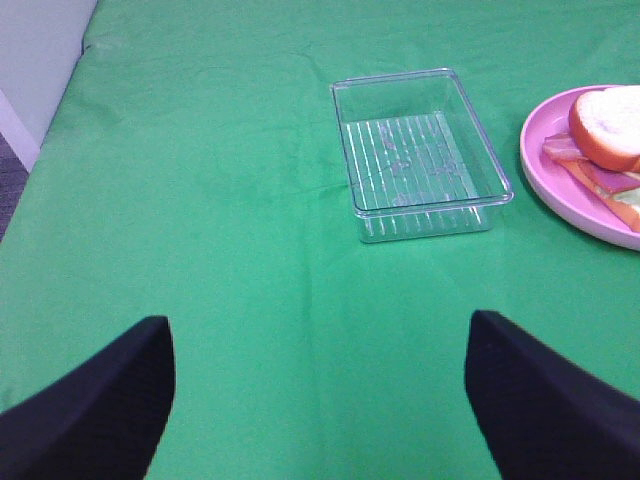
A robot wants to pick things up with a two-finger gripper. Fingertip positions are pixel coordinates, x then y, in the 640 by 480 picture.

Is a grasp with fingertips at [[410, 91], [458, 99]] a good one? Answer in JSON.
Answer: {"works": false, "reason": "finger_hits_object"}

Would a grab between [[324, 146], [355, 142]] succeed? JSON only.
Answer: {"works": true}

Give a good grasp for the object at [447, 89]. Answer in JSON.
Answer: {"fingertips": [[443, 144], [491, 133]]}

